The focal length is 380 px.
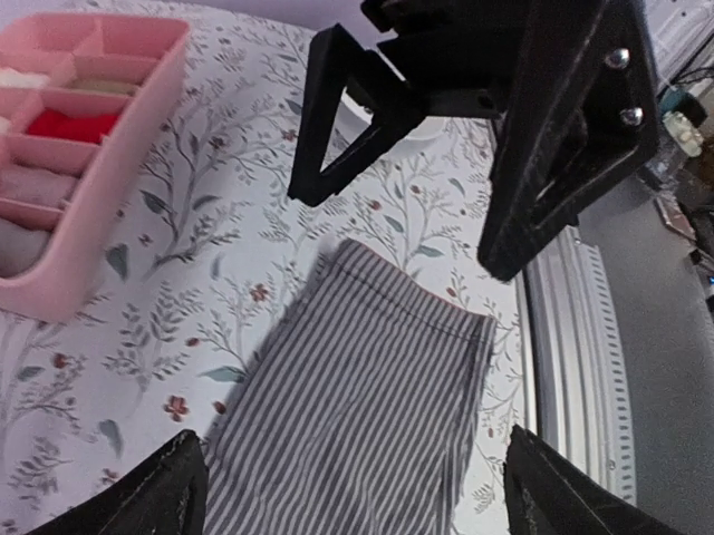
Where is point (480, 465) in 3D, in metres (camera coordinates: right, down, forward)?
(0.099, 0.160, 0.259)

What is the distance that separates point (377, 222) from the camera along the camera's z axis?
34.9 centimetres

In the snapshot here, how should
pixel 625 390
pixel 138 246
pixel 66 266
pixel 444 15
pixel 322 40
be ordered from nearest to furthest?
pixel 444 15, pixel 322 40, pixel 66 266, pixel 138 246, pixel 625 390

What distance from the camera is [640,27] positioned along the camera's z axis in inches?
2.55

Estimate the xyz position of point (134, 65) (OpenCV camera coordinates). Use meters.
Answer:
(-0.203, -0.182, 0.278)

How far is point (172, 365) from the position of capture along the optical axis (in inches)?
9.16

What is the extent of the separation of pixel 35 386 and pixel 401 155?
1.211 ft

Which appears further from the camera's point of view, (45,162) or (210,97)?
(210,97)

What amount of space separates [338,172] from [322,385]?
0.16m

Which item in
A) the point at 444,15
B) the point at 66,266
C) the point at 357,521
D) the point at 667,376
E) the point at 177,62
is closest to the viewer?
the point at 444,15

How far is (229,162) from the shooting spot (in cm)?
33.3

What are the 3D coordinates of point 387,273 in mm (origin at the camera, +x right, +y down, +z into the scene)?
(29, 10, 323)

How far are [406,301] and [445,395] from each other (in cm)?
8.4

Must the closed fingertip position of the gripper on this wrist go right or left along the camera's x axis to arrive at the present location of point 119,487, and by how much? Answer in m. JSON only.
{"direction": "left", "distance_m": 0.049}

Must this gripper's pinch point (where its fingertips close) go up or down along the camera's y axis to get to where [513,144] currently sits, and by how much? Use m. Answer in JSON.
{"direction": "up", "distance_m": 0.078}

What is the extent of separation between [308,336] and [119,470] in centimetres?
16.6

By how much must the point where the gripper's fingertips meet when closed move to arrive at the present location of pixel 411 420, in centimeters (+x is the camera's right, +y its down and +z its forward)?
(4.2, 6.6, 17.0)

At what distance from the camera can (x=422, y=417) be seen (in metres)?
0.27

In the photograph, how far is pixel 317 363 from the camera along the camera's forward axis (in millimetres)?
266

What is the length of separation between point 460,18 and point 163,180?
28.2 cm

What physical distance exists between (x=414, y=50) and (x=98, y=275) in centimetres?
26.0

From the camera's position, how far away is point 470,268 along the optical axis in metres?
0.36

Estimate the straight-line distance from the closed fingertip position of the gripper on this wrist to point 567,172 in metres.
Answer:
0.10

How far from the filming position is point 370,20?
14.3 centimetres

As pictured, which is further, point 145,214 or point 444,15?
point 145,214

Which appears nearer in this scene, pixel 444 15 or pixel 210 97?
pixel 444 15

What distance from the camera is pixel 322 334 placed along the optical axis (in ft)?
0.91
